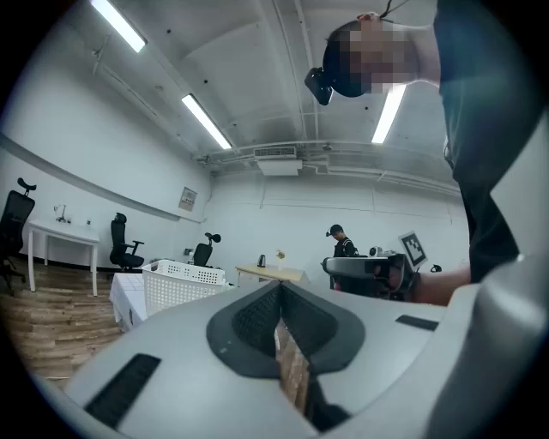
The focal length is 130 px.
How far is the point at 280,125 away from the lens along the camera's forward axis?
2.279 m

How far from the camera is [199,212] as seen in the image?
11.119 feet

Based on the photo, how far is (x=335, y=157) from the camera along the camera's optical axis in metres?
2.646

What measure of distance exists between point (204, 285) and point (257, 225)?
2647 mm

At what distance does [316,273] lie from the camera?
247.5cm

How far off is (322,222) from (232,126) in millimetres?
2868

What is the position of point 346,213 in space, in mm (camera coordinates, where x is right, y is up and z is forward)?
(1534, 121, 2629)

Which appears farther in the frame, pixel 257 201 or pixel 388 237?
pixel 257 201

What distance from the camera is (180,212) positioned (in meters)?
2.813

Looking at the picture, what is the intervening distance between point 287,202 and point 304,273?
1.629 meters

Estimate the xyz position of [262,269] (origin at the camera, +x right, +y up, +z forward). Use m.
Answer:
(-0.247, -0.852, 2.059)

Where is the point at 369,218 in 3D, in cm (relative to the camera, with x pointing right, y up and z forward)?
(200.1, 0.8, 245.8)

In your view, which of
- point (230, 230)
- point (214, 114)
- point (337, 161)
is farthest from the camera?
point (230, 230)

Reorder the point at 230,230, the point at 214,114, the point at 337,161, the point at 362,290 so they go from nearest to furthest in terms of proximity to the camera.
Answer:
the point at 362,290 < the point at 214,114 < the point at 337,161 < the point at 230,230

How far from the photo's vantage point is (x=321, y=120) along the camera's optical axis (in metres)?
2.085

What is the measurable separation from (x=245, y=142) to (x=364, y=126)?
2.655 metres

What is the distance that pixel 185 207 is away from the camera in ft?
9.690

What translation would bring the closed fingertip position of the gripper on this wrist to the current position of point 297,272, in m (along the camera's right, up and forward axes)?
(0.367, -0.940, 2.161)

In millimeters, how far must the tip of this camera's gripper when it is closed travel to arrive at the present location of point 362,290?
160

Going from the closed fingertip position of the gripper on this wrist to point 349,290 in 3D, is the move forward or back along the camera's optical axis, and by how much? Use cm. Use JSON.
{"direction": "forward", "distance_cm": 7.2}

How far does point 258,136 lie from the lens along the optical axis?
2.618 meters

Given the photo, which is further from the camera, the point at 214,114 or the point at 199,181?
the point at 199,181

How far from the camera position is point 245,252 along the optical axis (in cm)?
295.9

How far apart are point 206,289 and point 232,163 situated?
3453mm

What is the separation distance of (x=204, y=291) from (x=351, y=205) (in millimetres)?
2999

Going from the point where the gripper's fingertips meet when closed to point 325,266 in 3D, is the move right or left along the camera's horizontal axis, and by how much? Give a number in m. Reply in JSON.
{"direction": "right", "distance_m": 0.072}

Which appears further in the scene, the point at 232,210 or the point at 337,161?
the point at 232,210
